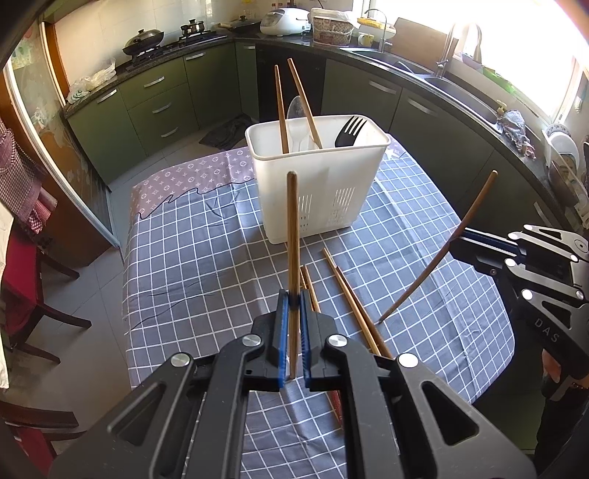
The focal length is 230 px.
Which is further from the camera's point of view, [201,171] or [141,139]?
[141,139]

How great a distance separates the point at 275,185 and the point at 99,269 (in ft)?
4.743

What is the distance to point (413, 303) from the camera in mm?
277

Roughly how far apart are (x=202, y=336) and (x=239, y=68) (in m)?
1.782

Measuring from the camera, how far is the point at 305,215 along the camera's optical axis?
0.276m

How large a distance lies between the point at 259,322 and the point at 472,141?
2.792ft

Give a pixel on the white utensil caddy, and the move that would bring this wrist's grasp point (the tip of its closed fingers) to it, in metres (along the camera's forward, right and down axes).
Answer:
(320, 184), offset (0.101, 0.030, -0.094)

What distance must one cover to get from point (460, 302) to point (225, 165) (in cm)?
48.1

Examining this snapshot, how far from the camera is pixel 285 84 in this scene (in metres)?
1.113

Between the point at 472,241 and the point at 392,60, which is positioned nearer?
the point at 472,241

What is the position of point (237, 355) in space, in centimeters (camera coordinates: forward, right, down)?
(7.1, -1.9, 4.0)

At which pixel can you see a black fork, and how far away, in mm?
(350,131), 246 mm

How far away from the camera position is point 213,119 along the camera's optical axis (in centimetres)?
157.7

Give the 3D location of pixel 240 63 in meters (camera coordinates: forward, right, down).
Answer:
(1.256, -0.381, -1.302)

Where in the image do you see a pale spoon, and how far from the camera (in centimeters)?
[296,118], 21.9 centimeters

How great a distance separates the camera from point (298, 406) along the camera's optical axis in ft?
0.695

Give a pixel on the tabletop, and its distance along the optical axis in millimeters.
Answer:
[206,251], 314 millimeters

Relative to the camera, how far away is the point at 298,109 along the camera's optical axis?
21.3 cm

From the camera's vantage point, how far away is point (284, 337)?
0.084m

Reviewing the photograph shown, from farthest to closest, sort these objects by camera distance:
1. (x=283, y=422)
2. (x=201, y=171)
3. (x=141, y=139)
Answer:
(x=141, y=139) > (x=201, y=171) > (x=283, y=422)

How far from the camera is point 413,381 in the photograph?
0.055 meters
